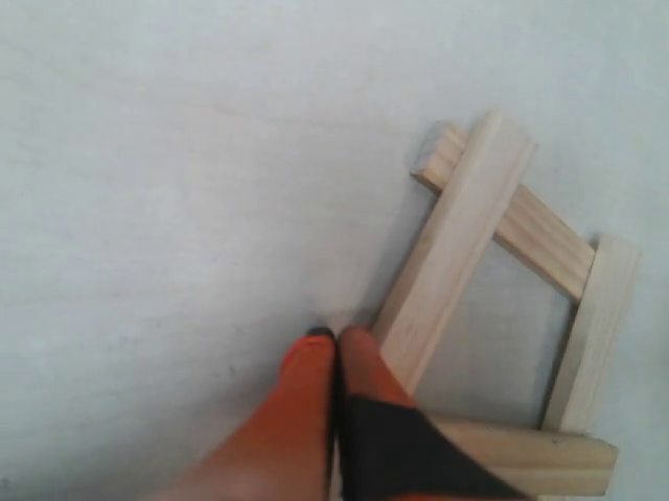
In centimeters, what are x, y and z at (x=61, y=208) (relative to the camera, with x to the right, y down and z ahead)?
(-5.1, -0.4, 9.8)

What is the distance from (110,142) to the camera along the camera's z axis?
0.333ft

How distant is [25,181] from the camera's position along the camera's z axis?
0.095 meters

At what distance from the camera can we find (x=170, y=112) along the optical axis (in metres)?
0.107

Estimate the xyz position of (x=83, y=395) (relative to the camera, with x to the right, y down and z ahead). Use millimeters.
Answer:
(-49, 33, 103)

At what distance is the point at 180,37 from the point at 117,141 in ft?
0.083

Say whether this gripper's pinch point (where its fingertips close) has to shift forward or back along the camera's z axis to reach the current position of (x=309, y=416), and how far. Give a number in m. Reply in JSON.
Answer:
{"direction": "back", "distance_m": 0.041}

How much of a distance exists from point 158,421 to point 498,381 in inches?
4.27

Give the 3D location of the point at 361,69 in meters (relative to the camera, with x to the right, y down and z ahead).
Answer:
(0.007, -0.040, 0.132)

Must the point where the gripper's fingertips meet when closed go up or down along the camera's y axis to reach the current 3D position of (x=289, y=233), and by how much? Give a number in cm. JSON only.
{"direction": "up", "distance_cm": 3.0}

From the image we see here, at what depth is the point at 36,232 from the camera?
0.096 meters

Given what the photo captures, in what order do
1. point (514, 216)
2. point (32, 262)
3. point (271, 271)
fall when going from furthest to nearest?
1. point (514, 216)
2. point (271, 271)
3. point (32, 262)

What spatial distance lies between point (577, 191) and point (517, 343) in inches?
2.31

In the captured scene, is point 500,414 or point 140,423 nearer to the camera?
point 140,423

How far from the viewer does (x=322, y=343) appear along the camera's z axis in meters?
0.104

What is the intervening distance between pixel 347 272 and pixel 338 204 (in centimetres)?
1.8

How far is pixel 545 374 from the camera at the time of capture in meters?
0.182

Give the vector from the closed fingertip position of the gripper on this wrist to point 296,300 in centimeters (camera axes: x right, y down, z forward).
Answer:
(-1.1, -1.4, 0.7)

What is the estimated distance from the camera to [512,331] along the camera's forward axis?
0.171 m

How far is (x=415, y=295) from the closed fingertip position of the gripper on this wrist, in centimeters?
2.7

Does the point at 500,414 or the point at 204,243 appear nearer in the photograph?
the point at 204,243

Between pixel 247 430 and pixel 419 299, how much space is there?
68mm

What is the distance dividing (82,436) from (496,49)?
14.8cm

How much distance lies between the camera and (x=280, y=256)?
0.123 metres

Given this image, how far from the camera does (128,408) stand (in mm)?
107

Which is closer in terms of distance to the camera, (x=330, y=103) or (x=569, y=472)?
(x=330, y=103)

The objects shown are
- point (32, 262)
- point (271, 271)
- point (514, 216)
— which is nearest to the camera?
point (32, 262)
